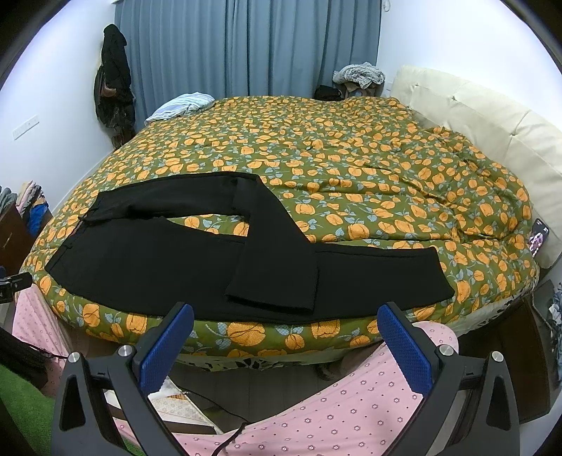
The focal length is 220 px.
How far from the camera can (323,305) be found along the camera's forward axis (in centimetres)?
30.6

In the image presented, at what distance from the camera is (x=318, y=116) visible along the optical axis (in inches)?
41.53

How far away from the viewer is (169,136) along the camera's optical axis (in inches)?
33.25

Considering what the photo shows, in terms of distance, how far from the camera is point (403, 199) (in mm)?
526

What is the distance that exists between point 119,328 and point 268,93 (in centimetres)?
249.8

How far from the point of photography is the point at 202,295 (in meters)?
0.308

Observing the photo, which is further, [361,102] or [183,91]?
[183,91]

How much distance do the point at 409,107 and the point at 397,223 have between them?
1.159 meters

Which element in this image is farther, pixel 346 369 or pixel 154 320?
pixel 346 369

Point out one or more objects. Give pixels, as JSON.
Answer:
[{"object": "cream headboard", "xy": [474, 112]}]

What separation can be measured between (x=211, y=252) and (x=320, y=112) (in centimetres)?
116.9

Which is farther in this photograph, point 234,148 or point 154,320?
point 234,148

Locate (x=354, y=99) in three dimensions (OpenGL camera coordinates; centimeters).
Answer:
(52.2, 106.1, -128.9)

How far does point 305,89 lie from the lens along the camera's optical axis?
1.863 metres

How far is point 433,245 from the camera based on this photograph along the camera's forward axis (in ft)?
1.315

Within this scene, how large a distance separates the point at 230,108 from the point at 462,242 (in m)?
1.493

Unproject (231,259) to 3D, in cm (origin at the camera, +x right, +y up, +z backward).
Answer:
(-9.1, -3.0, -36.1)

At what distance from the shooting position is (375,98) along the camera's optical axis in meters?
1.200
